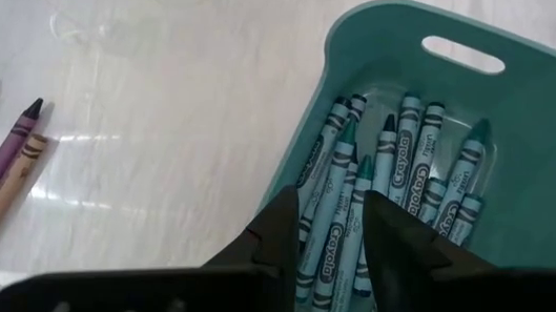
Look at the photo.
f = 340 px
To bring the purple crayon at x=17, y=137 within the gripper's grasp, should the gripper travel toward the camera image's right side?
no

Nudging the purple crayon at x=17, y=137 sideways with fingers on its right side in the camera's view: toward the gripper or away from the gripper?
away from the gripper

